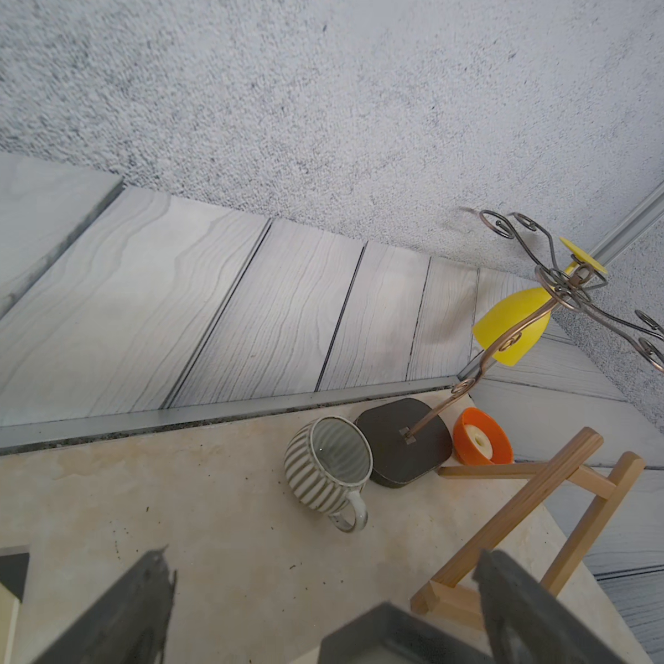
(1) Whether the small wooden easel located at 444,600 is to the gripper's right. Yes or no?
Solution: yes
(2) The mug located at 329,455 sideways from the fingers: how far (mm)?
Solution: right 18
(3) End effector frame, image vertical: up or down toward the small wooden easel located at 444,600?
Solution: down
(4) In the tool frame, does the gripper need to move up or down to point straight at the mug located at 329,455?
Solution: down
